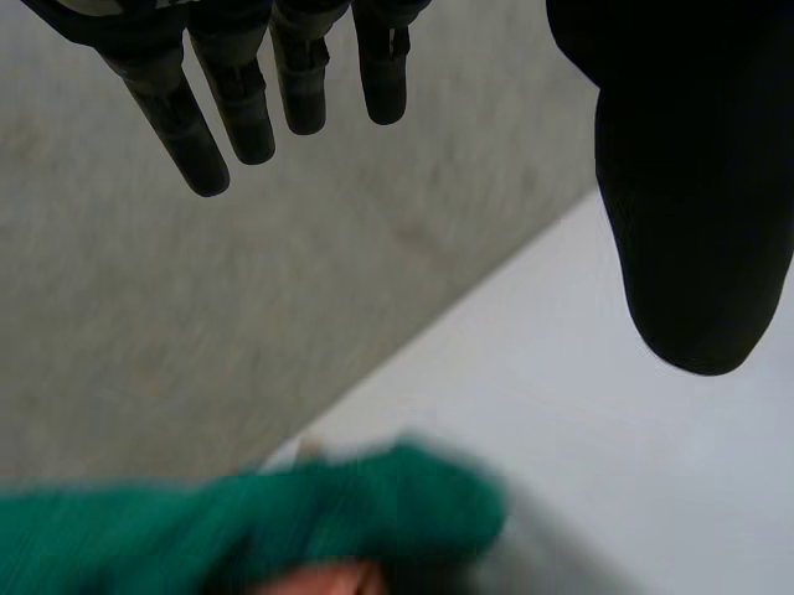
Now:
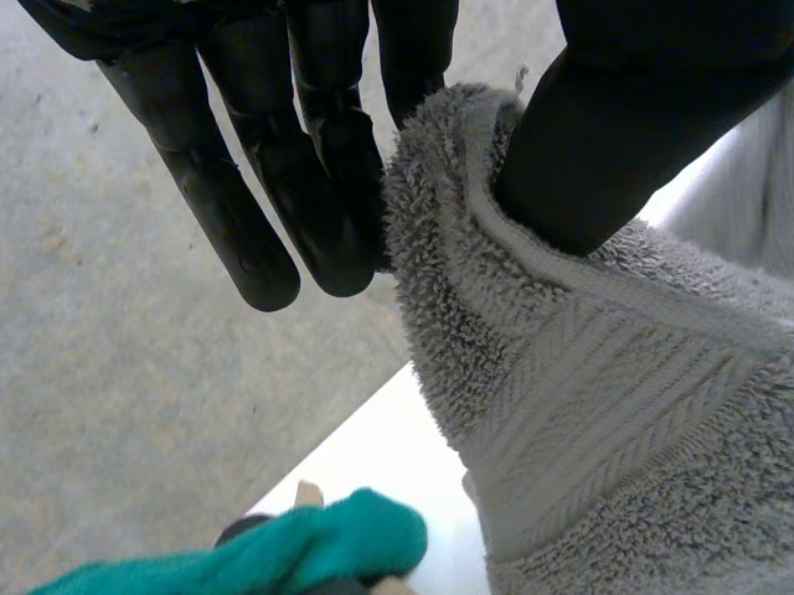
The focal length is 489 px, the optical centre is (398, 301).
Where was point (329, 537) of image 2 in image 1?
[322, 490]
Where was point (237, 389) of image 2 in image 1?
[237, 331]
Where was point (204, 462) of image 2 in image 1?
[195, 416]
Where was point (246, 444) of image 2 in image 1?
[245, 397]
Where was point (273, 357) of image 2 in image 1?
[281, 296]
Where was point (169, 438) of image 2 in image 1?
[154, 383]
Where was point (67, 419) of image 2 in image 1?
[33, 353]
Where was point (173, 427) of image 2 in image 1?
[159, 370]
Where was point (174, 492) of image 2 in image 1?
[158, 448]
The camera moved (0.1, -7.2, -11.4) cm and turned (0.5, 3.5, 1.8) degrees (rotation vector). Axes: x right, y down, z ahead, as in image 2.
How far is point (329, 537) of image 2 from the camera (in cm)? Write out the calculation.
Same point in image 1: (322, 490)
Lens distortion: small
With the camera's turn undone = (322, 490) rotated by (-0.5, -3.5, -1.8) degrees = (297, 500)
Parallax in y = 500 - 537 = -37 px
Pixels from centre = 500 - 301 = 199 px
Depth = (focal length * move down - pixels from centre * move ahead) / parallax = (489 * (-7.2) - 199 * (-11.4)) / (-37) = (-3520.8 - (-2268.6)) / (-37) = -1252.2 / (-37) = 33.8 cm
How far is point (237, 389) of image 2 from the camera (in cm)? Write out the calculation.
Same point in image 1: (237, 331)
Lens distortion: small
With the camera's turn undone = (237, 331) rotated by (-0.5, -3.5, -1.8) degrees = (204, 342)
Parallax in y = 342 - 389 = -47 px
Pixels from centre = 342 - 301 = 41 px
Depth = (focal length * move down - pixels from centre * move ahead) / parallax = (489 * (-7.2) - 41 * (-11.4)) / (-47) = (-3520.8 - (-467.4)) / (-47) = -3053.4 / (-47) = 65.0 cm
